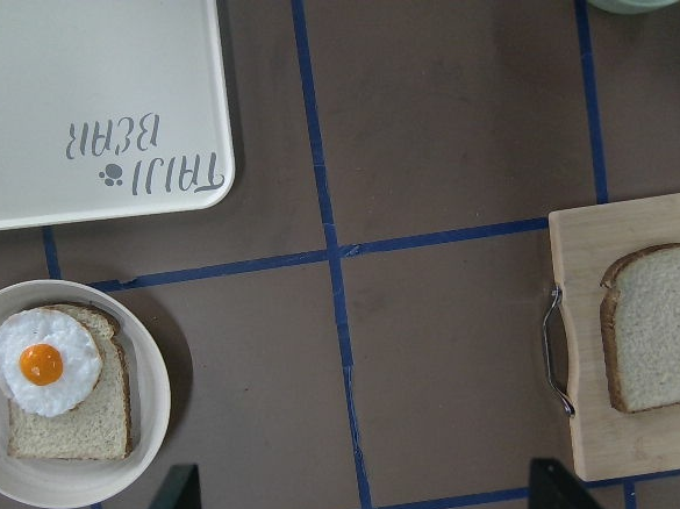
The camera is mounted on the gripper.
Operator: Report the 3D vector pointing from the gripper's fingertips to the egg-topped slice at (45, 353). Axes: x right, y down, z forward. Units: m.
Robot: (-0.243, 0.005, 0.287)
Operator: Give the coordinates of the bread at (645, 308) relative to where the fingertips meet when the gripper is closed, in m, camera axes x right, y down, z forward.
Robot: (0.256, -0.032, 0.286)
